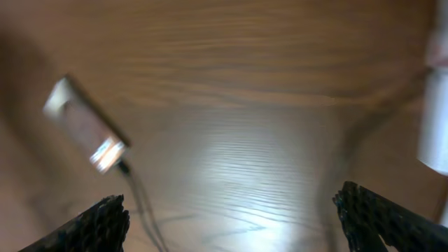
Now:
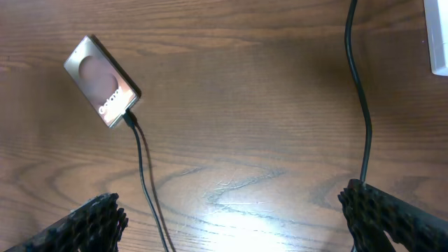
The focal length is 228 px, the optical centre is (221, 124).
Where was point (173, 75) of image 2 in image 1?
[159, 128]
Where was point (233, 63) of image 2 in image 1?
[219, 124]
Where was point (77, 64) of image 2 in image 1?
[60, 107]
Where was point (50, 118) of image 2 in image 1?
[49, 156]
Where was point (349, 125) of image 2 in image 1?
[331, 197]
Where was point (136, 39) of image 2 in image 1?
[115, 84]
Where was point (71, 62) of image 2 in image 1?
[53, 105]
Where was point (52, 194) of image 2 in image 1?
hidden
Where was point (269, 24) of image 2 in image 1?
[257, 84]
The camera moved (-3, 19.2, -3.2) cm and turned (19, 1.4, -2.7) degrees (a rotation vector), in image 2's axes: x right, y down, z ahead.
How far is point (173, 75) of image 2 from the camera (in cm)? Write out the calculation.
Same point in image 1: (159, 128)
Lens distortion: small
Corrected for the turn = (159, 128) rotated by (-19, -1.4, 2.7) degrees = (147, 204)
Parallax in y = 204 - 75 = 129 px
Pixels from centre = 204 - 124 = 80 px
Depth = (focal length · move down - pixels from centre · move ahead) / parallax = (228 · 19.2 - 80 · (-3.2)) / 129 = (4377.6 - (-256)) / 129 = 4633.6 / 129 = 35.9 cm
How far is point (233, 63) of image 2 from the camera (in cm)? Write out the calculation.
Same point in image 1: (219, 124)
Lens distortion: small
Corrected for the turn = (219, 124) rotated by (-19, -1.4, 2.7) degrees = (211, 202)
Parallax in y = 202 - 63 = 139 px
Pixels from centre = 202 - 124 = 78 px
Depth = (focal length · move down - pixels from centre · move ahead) / parallax = (228 · 19.2 - 78 · (-3.2)) / 139 = (4377.6 - (-249.6)) / 139 = 4627.2 / 139 = 33.3 cm
